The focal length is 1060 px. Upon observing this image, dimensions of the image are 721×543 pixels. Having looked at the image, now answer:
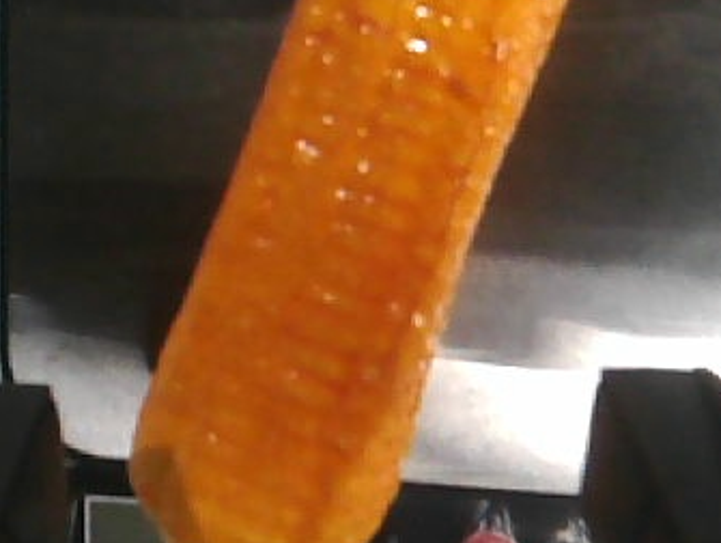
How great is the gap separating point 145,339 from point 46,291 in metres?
0.020

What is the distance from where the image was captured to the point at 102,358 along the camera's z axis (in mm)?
191

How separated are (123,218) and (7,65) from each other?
0.034 metres

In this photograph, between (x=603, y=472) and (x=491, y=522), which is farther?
(x=491, y=522)

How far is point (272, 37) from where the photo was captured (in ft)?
0.586

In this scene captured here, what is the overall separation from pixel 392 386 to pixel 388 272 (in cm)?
1.6

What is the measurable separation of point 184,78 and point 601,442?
0.101 meters

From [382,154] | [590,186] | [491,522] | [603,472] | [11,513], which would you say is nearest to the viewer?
[11,513]

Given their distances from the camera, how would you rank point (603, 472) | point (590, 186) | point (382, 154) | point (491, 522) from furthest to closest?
1. point (491, 522)
2. point (590, 186)
3. point (382, 154)
4. point (603, 472)

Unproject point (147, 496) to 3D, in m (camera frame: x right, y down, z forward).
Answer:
(-0.031, 0.033, 0.157)

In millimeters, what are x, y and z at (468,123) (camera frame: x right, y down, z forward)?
(14, -20, 142)

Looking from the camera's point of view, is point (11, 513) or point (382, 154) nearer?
point (11, 513)

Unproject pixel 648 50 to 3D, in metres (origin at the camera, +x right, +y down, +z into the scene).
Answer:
(0.047, -0.036, 0.175)

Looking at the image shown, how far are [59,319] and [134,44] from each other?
2.02 inches

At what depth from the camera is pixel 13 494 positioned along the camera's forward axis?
0.305 ft

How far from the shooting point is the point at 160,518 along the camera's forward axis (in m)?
0.156

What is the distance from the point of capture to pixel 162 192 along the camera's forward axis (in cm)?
18.5

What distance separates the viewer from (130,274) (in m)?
0.188

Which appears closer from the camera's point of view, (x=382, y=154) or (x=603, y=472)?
(x=603, y=472)

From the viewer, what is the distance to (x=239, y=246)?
5.84 inches

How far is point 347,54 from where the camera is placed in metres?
0.142

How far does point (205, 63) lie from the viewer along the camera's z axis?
0.591 ft
